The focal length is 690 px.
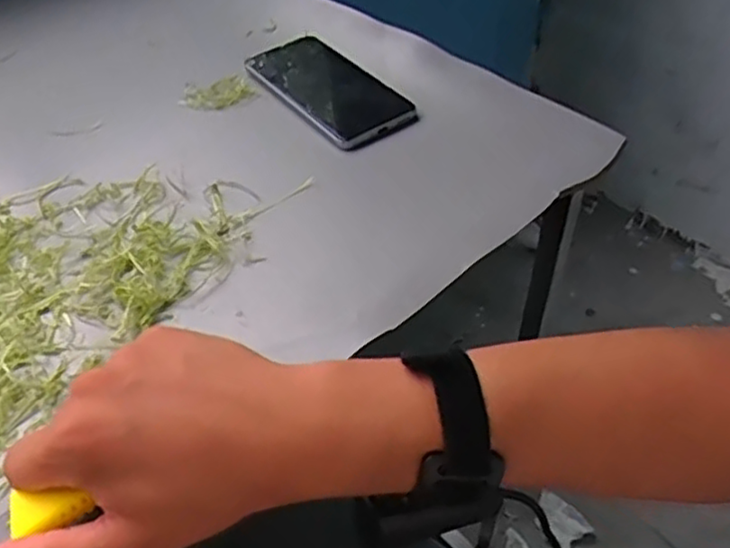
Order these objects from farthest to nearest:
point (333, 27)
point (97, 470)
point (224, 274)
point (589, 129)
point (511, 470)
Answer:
point (333, 27) → point (589, 129) → point (224, 274) → point (511, 470) → point (97, 470)

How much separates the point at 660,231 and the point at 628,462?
1723 millimetres

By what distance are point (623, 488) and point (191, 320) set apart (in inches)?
9.95

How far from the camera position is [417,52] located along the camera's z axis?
60.4cm

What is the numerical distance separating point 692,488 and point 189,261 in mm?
311

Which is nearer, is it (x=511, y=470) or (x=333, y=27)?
(x=511, y=470)

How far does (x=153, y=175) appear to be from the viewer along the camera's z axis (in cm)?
50.5

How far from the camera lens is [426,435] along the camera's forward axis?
0.929ft

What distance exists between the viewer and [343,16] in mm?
655

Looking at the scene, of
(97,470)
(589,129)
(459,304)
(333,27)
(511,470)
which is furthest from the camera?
(459,304)

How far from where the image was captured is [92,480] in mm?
270

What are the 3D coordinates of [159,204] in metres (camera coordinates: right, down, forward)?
(-0.146, -0.050, 0.489)

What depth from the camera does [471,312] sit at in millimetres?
1601

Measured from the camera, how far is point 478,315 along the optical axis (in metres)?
1.608

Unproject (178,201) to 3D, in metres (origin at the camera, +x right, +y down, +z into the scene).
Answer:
(-0.134, -0.052, 0.495)

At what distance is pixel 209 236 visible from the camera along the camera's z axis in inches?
17.86

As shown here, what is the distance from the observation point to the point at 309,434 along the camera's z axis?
0.279 meters

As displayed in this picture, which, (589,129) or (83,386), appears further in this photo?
(589,129)

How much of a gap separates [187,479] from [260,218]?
238 mm

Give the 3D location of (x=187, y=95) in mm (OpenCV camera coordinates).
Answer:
(-153, -154, 596)

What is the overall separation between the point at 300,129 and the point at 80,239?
0.185 metres

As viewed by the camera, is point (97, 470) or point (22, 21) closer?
point (97, 470)

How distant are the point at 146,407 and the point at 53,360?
14.9 cm
